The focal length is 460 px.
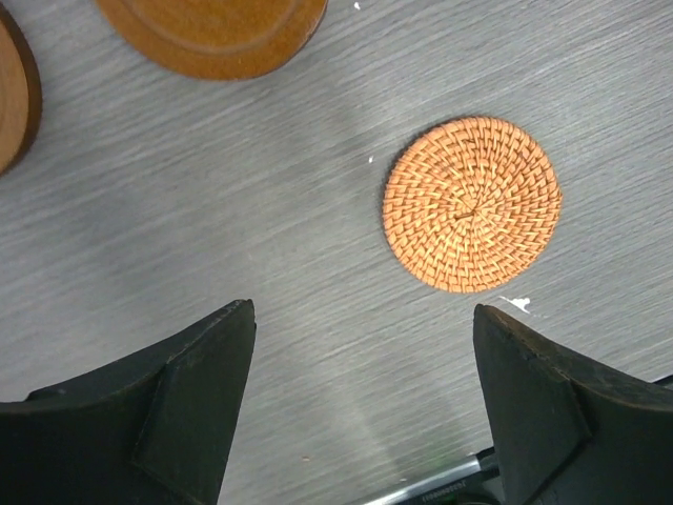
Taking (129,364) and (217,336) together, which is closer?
(129,364)

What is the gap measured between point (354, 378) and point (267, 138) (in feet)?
0.51

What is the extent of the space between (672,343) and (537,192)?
0.15m

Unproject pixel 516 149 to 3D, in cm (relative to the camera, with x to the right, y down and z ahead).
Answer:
(9.5, -5.4, 23.2)

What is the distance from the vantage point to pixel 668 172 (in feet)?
0.80

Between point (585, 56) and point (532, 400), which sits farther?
point (585, 56)

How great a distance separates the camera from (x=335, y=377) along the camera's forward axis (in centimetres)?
28.7

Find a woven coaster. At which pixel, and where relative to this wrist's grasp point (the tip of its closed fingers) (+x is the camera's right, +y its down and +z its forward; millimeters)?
(471, 202), offset (65, -46, 95)

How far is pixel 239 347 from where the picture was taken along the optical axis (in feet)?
0.44

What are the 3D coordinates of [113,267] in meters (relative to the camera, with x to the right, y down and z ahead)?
(-0.122, 0.008, 0.258)

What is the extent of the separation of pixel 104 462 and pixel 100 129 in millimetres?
206

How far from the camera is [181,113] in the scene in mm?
231

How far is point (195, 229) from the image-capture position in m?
0.25

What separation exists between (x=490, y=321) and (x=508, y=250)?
143 millimetres

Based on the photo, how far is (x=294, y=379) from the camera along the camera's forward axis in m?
0.29

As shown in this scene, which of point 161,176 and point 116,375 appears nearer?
point 116,375

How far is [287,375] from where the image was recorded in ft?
0.94

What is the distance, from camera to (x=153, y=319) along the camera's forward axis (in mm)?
270
